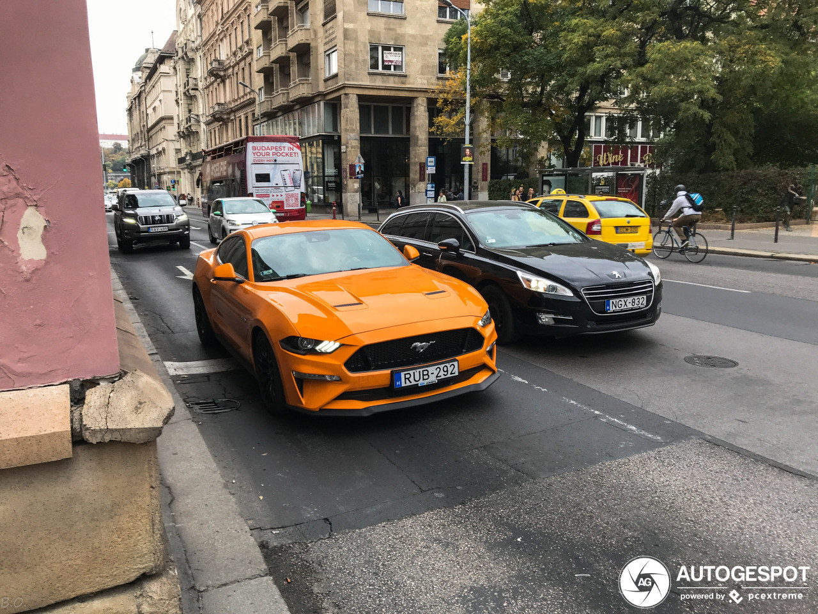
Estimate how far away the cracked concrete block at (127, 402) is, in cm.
244.3
